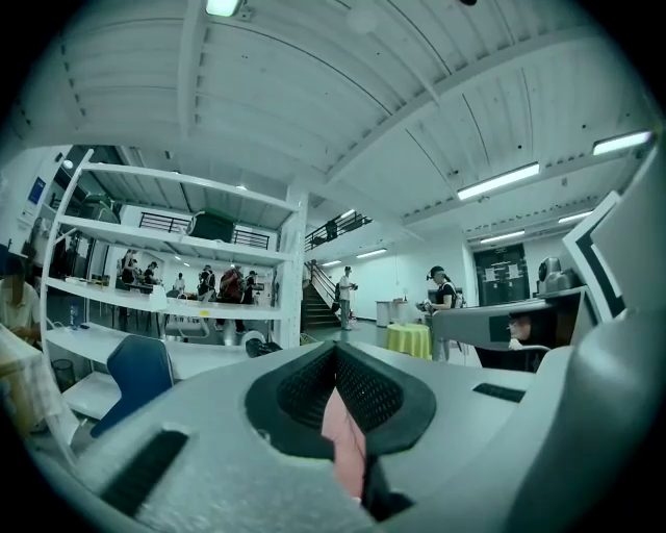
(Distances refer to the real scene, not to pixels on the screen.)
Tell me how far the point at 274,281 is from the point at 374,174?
1.967m

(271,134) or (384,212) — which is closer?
(271,134)

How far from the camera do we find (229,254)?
1093 mm

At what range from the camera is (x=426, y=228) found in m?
3.532

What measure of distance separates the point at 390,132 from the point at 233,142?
5.778ft

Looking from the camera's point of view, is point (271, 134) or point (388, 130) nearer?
point (388, 130)

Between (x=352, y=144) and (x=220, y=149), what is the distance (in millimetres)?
1559

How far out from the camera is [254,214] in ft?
4.305

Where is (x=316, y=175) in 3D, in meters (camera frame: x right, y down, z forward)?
(-0.226, -1.240, 2.006)

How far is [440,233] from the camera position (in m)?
3.499

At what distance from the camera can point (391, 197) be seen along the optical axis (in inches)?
100.29

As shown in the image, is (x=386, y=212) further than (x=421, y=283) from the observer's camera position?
No

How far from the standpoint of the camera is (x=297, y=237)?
47.74 inches

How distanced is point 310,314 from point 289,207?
3.441 metres

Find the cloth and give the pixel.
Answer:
(343, 442)

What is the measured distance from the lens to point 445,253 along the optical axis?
11.080ft

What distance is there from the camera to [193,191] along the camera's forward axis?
871mm

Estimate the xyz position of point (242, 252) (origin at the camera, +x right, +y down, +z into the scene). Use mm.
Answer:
(-585, -79, 938)
